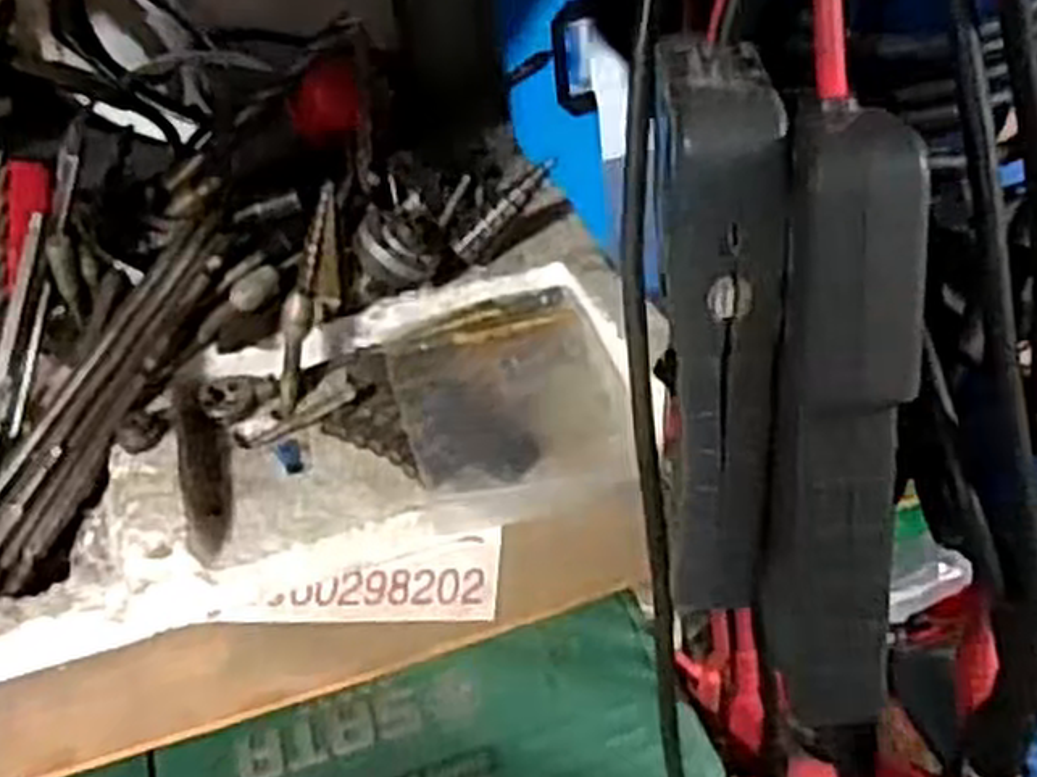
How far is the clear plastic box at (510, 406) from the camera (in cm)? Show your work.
Edges: (533, 269), (605, 491)
Real size ≈ 7.6 cm
Apparent size = √((605 − 533)² + (491 − 269)²) = 233 px
Focal length ≈ 1180 px
Distance from the camera = focal length × real size ÷ apparent size = 1180 × 7.6 ÷ 233 = 38.5 cm
